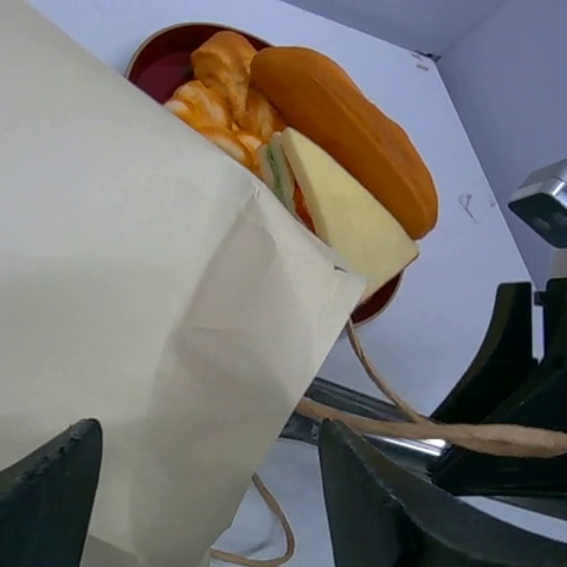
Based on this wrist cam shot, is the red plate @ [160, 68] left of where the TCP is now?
yes

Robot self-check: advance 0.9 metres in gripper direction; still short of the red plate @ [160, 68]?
no

